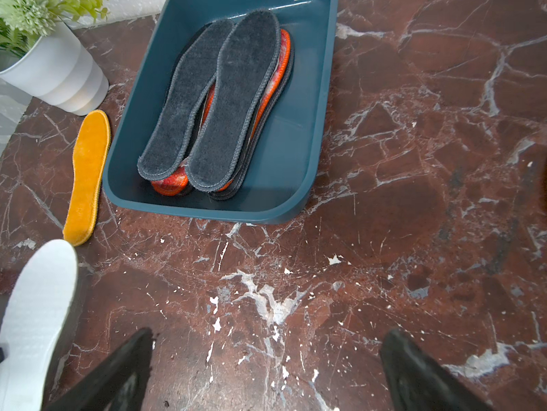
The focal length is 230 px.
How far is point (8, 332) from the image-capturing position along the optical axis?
0.276m

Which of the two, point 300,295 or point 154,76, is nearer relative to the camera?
point 300,295

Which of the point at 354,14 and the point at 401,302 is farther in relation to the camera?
the point at 354,14

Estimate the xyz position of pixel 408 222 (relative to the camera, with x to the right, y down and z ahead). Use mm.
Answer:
(132, 16, 232)

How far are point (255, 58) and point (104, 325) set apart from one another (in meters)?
0.370

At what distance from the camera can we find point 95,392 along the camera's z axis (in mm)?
62

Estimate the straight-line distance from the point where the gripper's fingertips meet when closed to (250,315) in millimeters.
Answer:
160

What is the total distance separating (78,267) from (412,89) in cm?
46.3

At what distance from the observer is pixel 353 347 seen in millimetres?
212

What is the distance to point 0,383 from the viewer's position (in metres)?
0.252

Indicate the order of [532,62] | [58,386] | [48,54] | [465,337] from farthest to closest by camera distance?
[48,54]
[58,386]
[532,62]
[465,337]

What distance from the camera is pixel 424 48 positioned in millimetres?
286

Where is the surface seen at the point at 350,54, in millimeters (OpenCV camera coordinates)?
(102, -185, 310)

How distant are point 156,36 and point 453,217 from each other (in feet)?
1.355

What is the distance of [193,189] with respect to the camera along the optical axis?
0.305 meters

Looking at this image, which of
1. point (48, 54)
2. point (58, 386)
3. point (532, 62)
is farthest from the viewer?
point (48, 54)

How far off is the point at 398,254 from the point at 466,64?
0.217 meters

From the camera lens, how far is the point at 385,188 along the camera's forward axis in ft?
0.812

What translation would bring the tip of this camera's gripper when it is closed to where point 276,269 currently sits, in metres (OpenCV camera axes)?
(0.006, 0.013, 0.156)

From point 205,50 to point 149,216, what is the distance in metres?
0.236

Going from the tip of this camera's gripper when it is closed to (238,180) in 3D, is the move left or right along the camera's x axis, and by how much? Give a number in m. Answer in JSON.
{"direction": "left", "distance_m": 0.041}

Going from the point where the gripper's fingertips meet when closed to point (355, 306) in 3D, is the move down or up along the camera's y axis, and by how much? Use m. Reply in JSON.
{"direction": "down", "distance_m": 0.038}

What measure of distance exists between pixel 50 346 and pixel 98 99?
1.246ft

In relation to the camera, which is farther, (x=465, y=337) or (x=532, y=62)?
(x=532, y=62)

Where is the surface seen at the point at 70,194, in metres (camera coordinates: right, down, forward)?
(-0.342, -0.017, 0.375)

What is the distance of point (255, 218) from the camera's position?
0.195 meters

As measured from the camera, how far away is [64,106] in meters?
0.395
